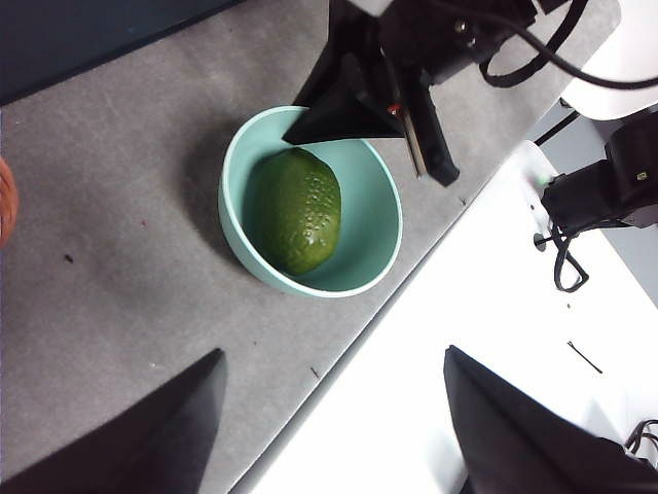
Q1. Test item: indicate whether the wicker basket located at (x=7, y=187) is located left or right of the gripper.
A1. My answer: left.

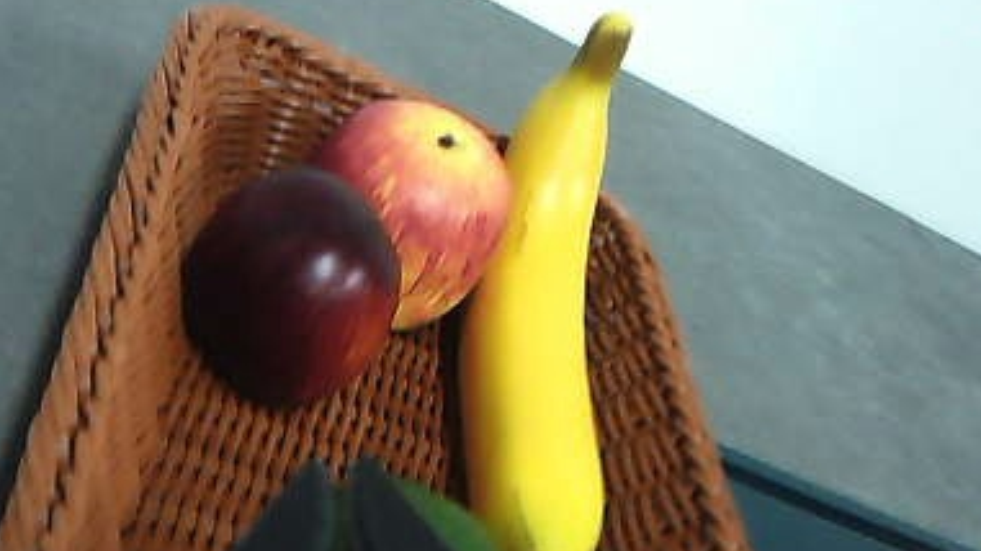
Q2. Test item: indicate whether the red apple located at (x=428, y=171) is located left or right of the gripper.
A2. My answer: right.

